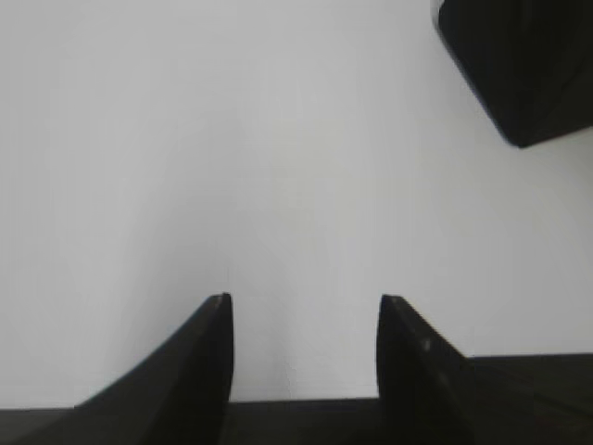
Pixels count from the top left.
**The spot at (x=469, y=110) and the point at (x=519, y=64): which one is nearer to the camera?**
The point at (x=519, y=64).

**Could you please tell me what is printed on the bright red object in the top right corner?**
That object is black, not red.

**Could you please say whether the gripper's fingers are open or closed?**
Open, with a gap between them.

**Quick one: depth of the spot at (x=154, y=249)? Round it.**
34 centimeters.

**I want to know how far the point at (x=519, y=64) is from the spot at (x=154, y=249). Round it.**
31 centimeters.

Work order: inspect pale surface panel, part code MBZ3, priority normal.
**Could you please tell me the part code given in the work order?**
The part code is MBZ3.

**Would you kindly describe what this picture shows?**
A plain, pale surface fills most of the view, with a dark object at the top right, a dark band along the bottom and two gripper fingers at the lower edge.

